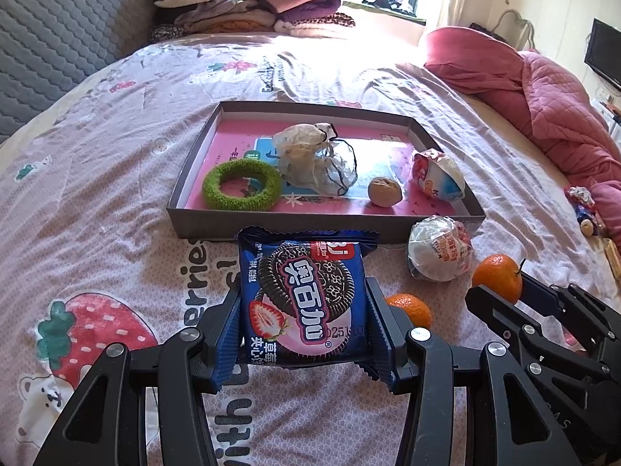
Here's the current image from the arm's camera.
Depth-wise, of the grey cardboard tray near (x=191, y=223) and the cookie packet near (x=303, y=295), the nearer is the cookie packet.
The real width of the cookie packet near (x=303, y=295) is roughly 5.0 cm.
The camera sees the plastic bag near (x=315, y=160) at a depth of 25.8 cm.
